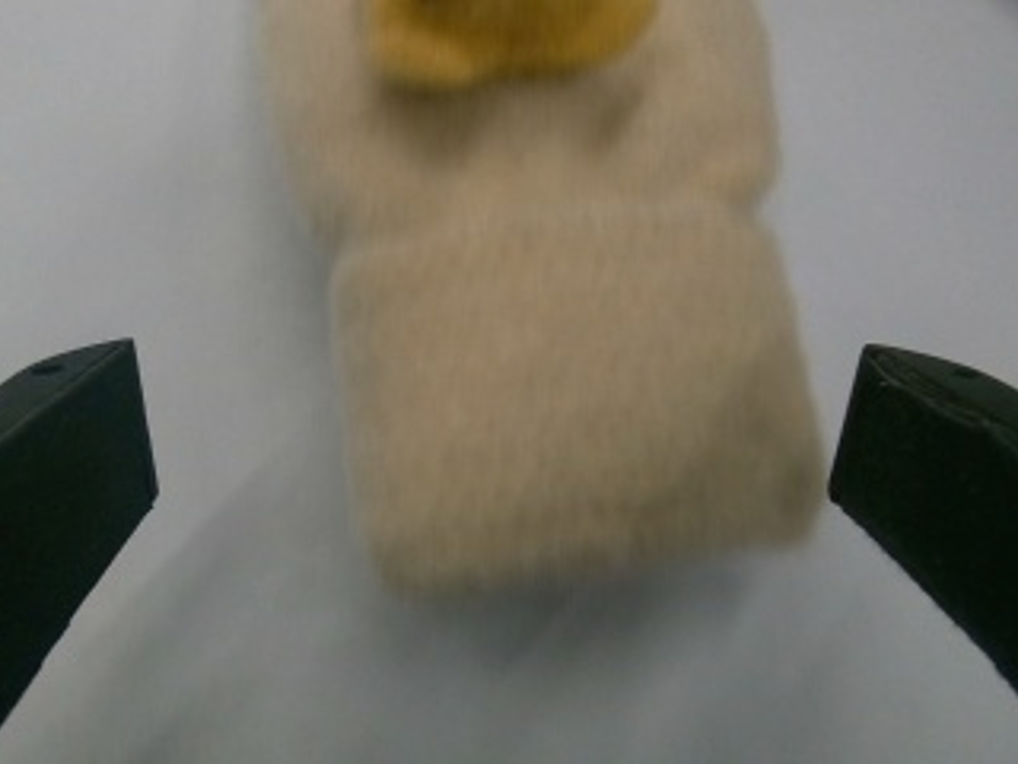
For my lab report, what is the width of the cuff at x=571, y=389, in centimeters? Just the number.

6.7

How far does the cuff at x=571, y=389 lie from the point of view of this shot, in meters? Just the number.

0.093

